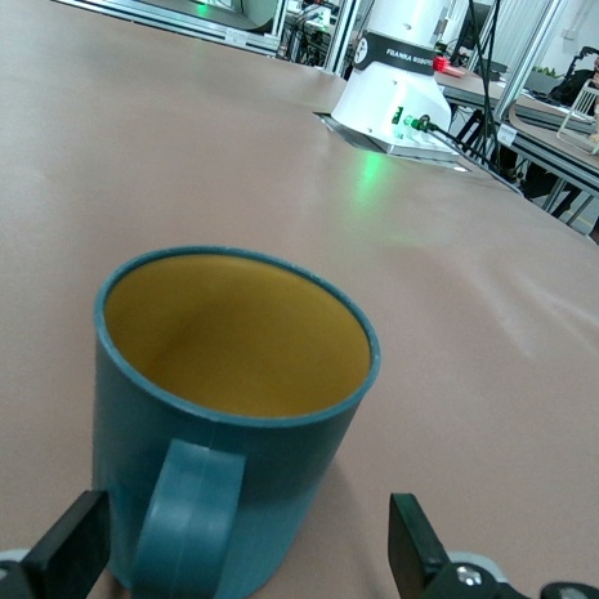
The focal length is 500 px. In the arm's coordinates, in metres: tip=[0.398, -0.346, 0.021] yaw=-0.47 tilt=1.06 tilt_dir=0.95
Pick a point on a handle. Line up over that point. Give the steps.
Handle: pixel (193, 505)
Where the gripper would land: (233, 553)
Error right in the image ≈ -0.020 m
Error up in the image ≈ -0.035 m (measured parallel to the ground, though from here the point appears above the landing spot)
Image right, in the arm's axes = (cos(yaw), sin(yaw)) = (cos(-0.47), sin(-0.47)) = (0.892, -0.453)
Image up, in the arm's axes = (-sin(yaw), cos(yaw)) = (0.453, 0.892)
Move = error right × image right + error up × image up = -0.020 × (0.892, -0.453) + (-0.035) × (0.453, 0.892) = (-0.034, -0.022) m
New position = tip + move = (0.398, -0.346) + (-0.034, -0.022) = (0.364, -0.368) m
Distance to move = √((-0.034)² + (-0.022)²) = 0.040 m
Lined up already (within 0.02 m)? 0.040 ≥ 0.02, so no
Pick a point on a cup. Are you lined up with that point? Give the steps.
Cup: pixel (236, 363)
Where the gripper would land: (233, 553)
Error right in the image ≈ -0.011 m
Error up in the image ≈ 0.045 m
Image right, in the arm's axes = (cos(yaw), sin(yaw)) = (cos(-0.47), sin(-0.47)) = (0.892, -0.453)
Image up, in the arm's axes = (-sin(yaw), cos(yaw)) = (0.453, 0.892)
Move = error right × image right + error up × image up = -0.011 × (0.892, -0.453) + 0.045 × (0.453, 0.892) = (0.011, 0.045) m
New position = tip + move = (0.398, -0.346) + (0.011, 0.045) = (0.409, -0.301) m
Distance to move = √(0.011² + 0.045²) = 0.046 m
Lined up (within 0.02 m)? 0.046 ≥ 0.02, so no
